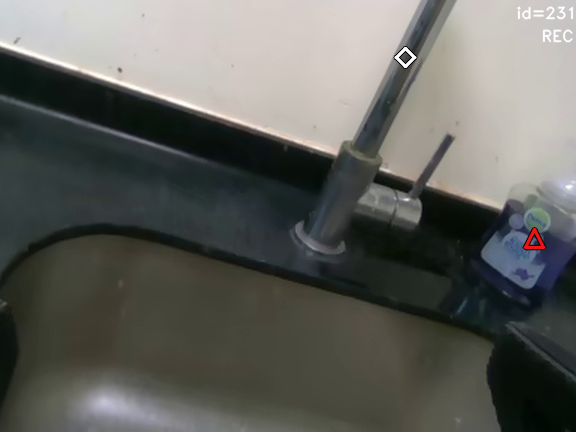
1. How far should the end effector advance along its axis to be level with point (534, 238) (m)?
About 0.266 m
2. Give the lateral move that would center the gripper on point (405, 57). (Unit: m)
Right by 0.088 m
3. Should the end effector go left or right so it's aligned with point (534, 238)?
Right
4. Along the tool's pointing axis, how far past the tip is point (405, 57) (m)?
About 0.268 m
